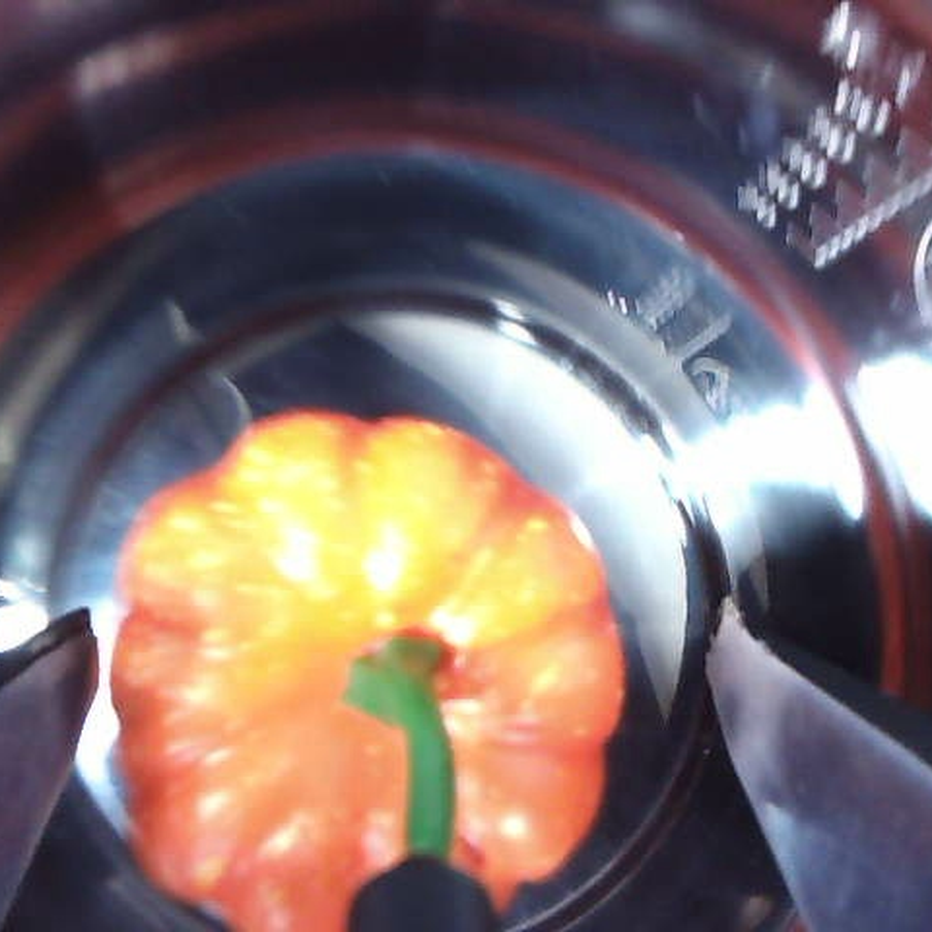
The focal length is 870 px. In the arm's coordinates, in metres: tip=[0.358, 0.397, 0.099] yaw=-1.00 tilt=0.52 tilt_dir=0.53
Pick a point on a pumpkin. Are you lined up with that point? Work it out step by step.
Pumpkin: pixel (369, 670)
Spot straight below the gripper: (407, 632)
Gap right in the image ≈ -0.005 m
Gap up in the image ≈ -0.003 m
Image right, in the arm's axes = (cos(yaw), sin(yaw)) = (cos(-1.00), sin(-1.00)) = (0.540, -0.841)
Image up, in the arm's axes = (-sin(yaw), cos(yaw)) = (0.841, 0.540)
Move = gap right · image right + gap up · image up = -0.005 · (0.540, -0.841) + (-0.003) · (0.841, 0.540) = (-0.005, 0.003) m
Target = tip + move = (0.358, 0.397) + (-0.005, 0.003) = (0.353, 0.400) m
Length of the move = √((-0.005)² + 0.003²) = 0.006 m
Lined up (within 0.02 m)? 0.006 < 0.02, so yes
